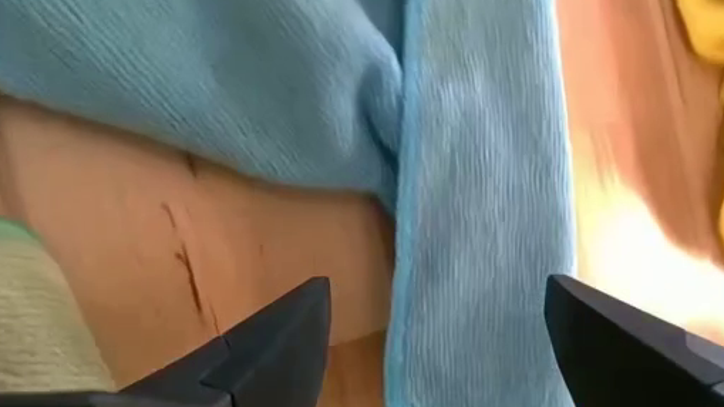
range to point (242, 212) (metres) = 0.134
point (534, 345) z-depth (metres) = 0.120
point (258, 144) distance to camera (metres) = 0.126
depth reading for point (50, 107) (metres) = 0.120
